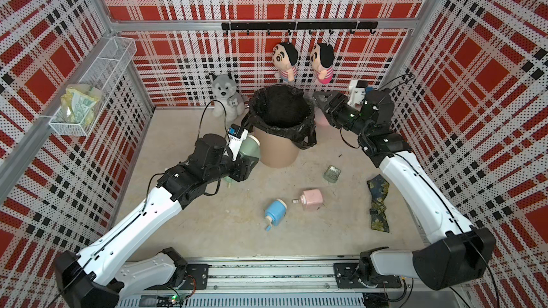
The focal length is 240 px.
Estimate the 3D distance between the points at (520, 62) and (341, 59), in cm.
57.5
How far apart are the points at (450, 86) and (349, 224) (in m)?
0.587
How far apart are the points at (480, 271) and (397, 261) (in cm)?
15.9
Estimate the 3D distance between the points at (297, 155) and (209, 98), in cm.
55.9
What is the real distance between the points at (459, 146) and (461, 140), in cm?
2.0
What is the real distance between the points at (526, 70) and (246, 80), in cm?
92.3
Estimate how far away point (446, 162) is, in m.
0.817
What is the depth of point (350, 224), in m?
0.855
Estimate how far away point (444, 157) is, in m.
0.826
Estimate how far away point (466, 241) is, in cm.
43.7
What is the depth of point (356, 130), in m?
0.616
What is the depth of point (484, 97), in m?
0.677
